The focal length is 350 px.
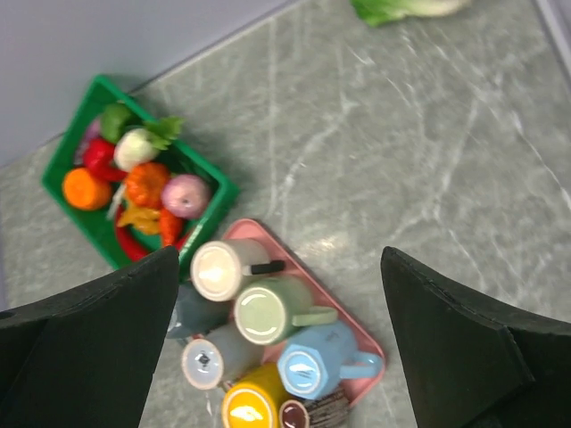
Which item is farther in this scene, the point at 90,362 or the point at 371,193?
the point at 371,193

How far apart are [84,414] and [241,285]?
0.388 metres

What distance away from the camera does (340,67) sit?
52.5 cm

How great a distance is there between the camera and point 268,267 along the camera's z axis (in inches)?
18.96

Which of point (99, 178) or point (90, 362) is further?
point (99, 178)

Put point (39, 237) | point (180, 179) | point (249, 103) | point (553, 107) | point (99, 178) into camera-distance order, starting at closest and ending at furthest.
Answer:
1. point (553, 107)
2. point (180, 179)
3. point (249, 103)
4. point (99, 178)
5. point (39, 237)

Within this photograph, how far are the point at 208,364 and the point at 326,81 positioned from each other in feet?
1.440

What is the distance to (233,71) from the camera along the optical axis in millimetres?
600

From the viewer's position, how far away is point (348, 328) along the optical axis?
475 millimetres

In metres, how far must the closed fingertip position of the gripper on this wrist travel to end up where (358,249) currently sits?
0.360

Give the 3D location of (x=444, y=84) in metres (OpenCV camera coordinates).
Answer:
(0.204, -0.171, 0.466)

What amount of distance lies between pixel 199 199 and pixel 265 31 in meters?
0.300

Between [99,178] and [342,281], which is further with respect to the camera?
[99,178]

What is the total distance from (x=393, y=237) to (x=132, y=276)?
415mm

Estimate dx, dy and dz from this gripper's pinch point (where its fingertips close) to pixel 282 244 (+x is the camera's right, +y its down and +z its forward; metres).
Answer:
(-0.010, 0.032, 0.390)

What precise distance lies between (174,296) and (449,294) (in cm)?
10.6

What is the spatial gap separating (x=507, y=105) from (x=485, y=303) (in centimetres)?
44.3

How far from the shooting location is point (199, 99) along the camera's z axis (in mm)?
623

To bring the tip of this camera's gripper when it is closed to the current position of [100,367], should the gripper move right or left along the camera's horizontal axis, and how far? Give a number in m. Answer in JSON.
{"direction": "left", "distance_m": 0.044}

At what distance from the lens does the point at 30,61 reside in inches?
22.23

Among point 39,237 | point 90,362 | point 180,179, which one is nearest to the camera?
point 90,362

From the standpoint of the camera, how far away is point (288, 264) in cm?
52.8

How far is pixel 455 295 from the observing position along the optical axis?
9.1 centimetres

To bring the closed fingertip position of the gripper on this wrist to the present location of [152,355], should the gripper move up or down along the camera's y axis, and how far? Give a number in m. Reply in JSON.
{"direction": "down", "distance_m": 0.031}

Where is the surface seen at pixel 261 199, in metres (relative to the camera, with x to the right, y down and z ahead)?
(-0.048, -0.020, 0.559)

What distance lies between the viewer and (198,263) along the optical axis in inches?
19.31

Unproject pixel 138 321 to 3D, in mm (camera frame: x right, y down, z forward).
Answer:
(-49, 35, 110)
